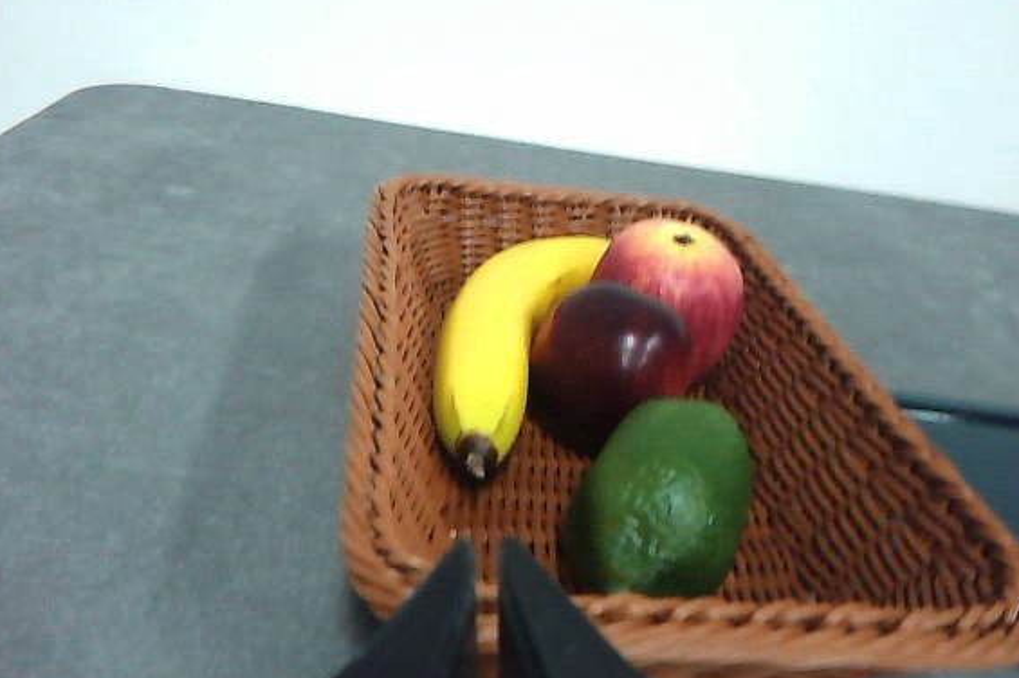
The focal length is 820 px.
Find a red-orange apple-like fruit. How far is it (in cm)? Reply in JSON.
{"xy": [677, 282], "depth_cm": 34.3}
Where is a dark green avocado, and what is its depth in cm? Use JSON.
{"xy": [664, 502], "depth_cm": 24.1}
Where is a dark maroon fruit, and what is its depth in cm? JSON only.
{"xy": [605, 348], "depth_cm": 30.7}
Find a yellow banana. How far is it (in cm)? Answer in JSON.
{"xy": [502, 339], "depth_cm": 32.0}
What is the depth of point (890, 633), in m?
0.206
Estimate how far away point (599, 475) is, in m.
0.259
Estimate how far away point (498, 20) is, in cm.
66.5
